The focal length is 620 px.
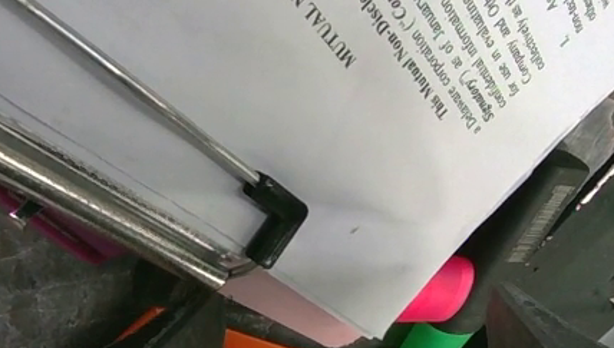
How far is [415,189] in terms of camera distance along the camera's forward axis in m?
0.152

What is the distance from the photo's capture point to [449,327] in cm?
21.4

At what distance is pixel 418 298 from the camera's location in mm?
189

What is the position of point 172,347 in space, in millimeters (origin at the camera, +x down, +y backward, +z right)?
(29, -106, -22)

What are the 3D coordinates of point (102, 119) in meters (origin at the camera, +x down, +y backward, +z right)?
(-0.009, -0.105, -0.033)

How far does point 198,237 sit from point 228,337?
0.060 metres

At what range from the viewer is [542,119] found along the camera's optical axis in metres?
0.161

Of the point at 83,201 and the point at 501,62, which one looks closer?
the point at 83,201

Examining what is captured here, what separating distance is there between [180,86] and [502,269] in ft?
0.452

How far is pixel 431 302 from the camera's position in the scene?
0.193m

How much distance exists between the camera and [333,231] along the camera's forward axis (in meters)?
0.146

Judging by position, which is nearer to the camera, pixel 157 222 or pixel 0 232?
pixel 157 222

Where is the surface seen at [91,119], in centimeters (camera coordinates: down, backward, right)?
(-0.9, -10.3, -3.4)

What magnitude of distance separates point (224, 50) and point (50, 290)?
82 mm

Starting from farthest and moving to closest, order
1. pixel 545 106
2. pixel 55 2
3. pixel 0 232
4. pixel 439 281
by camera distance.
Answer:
1. pixel 439 281
2. pixel 545 106
3. pixel 0 232
4. pixel 55 2

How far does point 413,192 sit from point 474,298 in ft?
0.240

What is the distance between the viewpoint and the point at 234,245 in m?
0.132

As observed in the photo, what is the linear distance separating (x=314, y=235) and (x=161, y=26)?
61 mm

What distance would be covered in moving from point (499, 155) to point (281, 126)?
0.068 metres

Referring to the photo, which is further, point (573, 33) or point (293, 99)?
point (573, 33)

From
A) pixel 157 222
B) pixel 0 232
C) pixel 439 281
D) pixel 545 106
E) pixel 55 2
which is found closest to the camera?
pixel 55 2

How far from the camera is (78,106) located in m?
0.101

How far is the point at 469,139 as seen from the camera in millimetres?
153
